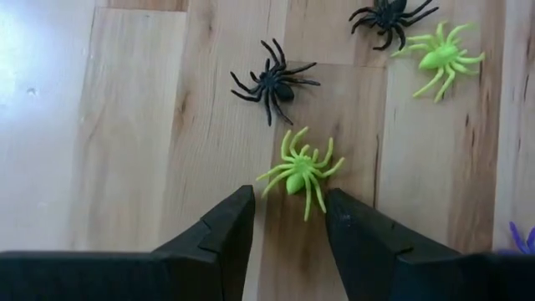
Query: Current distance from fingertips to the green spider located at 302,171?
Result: roughly 20 millimeters
